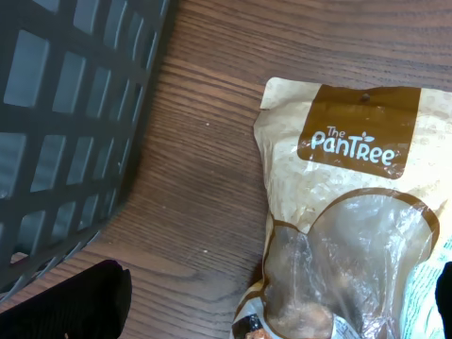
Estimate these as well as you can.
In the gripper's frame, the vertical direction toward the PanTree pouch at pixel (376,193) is down.
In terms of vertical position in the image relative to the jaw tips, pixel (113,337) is further down.
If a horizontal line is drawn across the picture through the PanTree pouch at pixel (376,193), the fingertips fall below it.
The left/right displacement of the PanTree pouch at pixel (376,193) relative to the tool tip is 66 millimetres right.
